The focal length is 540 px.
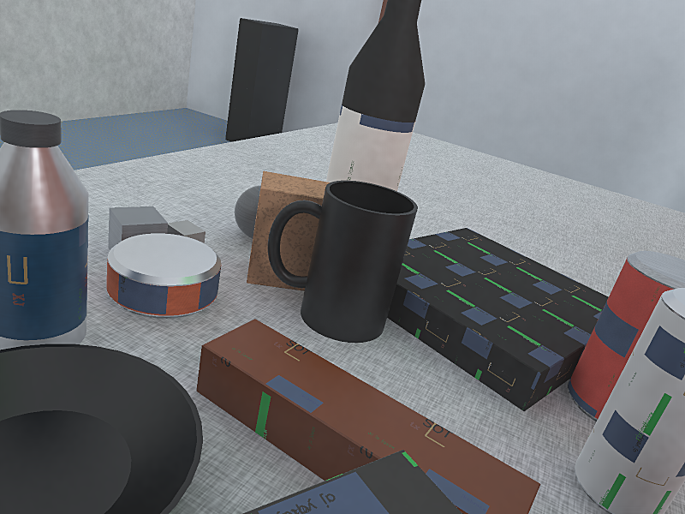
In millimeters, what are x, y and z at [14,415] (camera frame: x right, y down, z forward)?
(-176, 85, 291)

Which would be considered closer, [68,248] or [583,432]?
[68,248]

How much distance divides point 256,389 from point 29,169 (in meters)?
0.175

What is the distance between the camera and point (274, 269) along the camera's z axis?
44.1 cm

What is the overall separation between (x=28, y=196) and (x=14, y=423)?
0.121m

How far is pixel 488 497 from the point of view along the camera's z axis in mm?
264

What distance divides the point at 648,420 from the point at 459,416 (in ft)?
0.392

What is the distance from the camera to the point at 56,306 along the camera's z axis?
0.331 meters

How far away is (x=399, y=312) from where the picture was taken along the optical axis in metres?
0.466

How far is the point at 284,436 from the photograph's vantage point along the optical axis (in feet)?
1.008

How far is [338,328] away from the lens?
42.4 cm

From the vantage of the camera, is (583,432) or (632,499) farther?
(583,432)

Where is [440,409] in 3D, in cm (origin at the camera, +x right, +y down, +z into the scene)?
(6.8, 10.6, 37.7)

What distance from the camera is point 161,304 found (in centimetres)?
39.7

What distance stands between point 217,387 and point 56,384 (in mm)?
89

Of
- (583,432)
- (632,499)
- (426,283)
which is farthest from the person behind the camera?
(426,283)

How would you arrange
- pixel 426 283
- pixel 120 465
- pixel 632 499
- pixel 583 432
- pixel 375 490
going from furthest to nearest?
pixel 426 283, pixel 583 432, pixel 632 499, pixel 120 465, pixel 375 490

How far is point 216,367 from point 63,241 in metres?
0.116

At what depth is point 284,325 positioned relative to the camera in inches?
17.02

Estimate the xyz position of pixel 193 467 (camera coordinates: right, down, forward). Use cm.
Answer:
(-7.1, 10.0, 25.9)

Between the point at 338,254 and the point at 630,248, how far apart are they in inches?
24.23

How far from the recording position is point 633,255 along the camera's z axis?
38.4 centimetres

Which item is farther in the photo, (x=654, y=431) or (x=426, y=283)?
(x=426, y=283)
